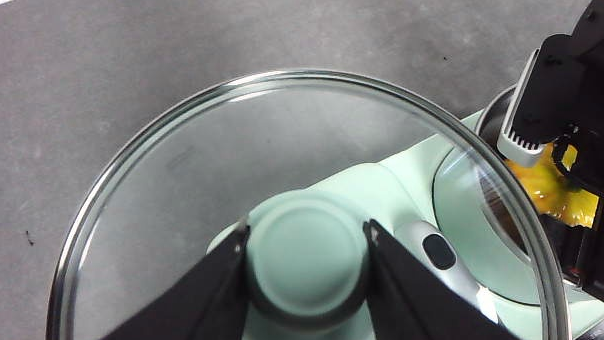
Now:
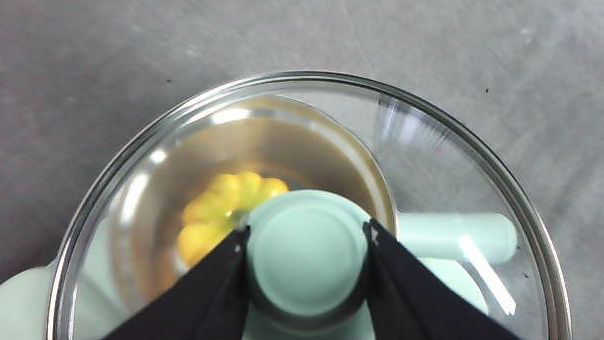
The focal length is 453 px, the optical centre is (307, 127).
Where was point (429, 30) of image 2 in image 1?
out of view
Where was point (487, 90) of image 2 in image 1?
out of view
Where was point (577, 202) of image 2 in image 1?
out of view
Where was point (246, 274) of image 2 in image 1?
on the gripper
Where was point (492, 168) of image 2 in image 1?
moved
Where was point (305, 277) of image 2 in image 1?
moved
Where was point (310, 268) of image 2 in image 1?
moved
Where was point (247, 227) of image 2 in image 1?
on the gripper
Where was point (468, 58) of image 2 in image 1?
out of view
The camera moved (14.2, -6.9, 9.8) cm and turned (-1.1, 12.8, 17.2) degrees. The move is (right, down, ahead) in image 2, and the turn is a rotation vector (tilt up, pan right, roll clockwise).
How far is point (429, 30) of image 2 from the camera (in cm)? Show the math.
In image 1: out of view, so can't triangulate
Estimated depth ≈ 50.2 cm
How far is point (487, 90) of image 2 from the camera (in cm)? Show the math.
In image 1: out of view, so can't triangulate
Estimated depth ≈ 47.6 cm
